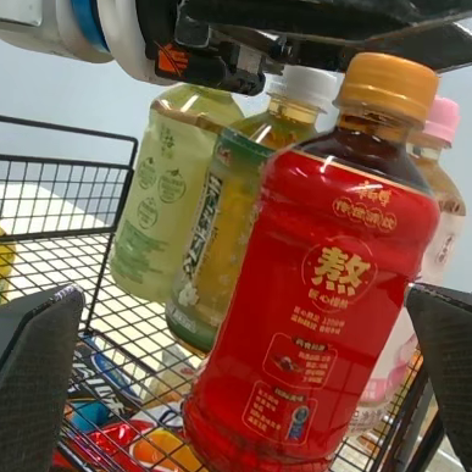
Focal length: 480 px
Along whichever side is longest, how long is the gold cap? Roughly is fine.
=> Around 1 inch, longest side.
How far does the gold cap lie from the point of view of this shot? Roughly is fine.
=> 5 inches or so.
